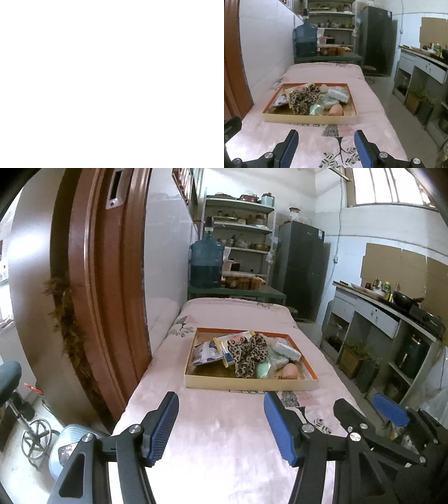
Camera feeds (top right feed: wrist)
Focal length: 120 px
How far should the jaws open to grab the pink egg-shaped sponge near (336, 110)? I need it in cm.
4.0 cm
